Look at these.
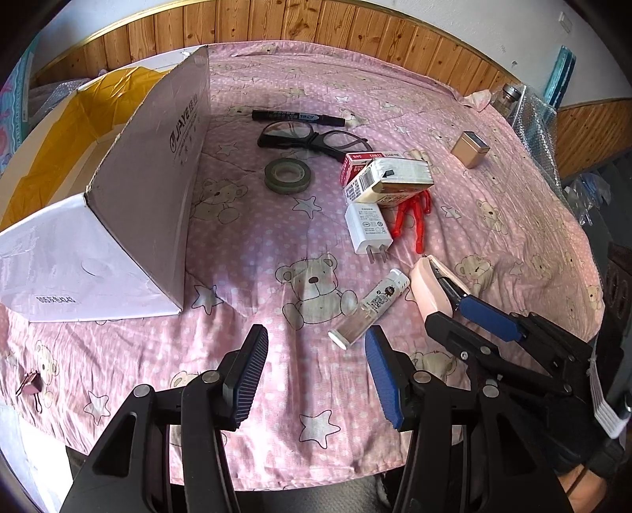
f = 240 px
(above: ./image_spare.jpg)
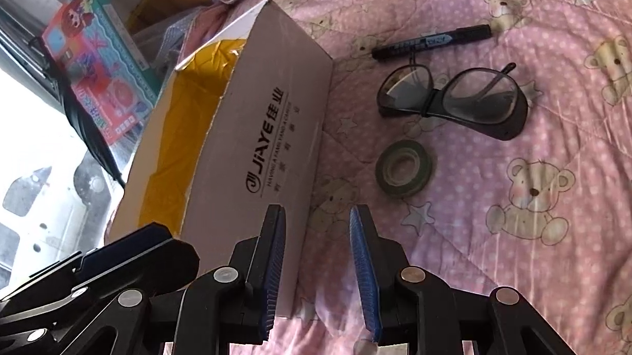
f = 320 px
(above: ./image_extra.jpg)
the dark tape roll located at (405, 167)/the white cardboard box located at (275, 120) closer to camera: dark tape roll
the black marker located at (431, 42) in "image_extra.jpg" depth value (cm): 28.8
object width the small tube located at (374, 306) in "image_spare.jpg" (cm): 2.0
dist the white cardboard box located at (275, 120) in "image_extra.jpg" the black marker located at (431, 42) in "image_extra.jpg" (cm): 17.0
